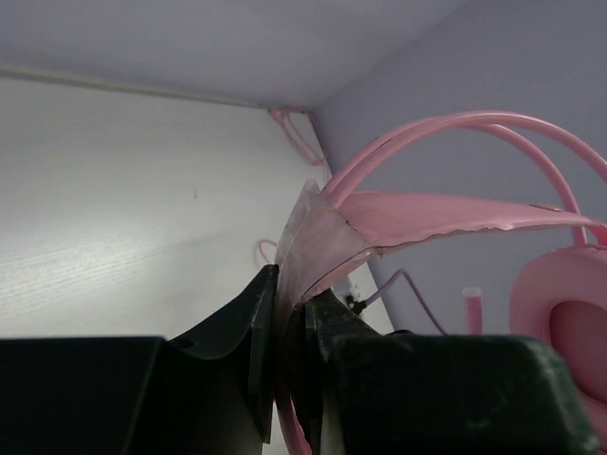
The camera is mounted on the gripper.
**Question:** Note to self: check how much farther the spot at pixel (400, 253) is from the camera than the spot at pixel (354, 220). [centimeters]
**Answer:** 81.0 centimeters

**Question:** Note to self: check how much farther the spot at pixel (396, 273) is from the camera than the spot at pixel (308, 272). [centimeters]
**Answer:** 81.9 centimeters

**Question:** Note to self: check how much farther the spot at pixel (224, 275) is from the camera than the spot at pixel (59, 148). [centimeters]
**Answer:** 13.2 centimeters

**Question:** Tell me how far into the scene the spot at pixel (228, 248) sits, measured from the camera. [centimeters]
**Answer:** 65.5 centimeters

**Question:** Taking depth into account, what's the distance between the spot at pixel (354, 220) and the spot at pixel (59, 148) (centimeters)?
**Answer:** 51.8 centimeters

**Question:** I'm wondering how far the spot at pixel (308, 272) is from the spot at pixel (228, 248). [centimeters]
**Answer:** 56.0 centimeters

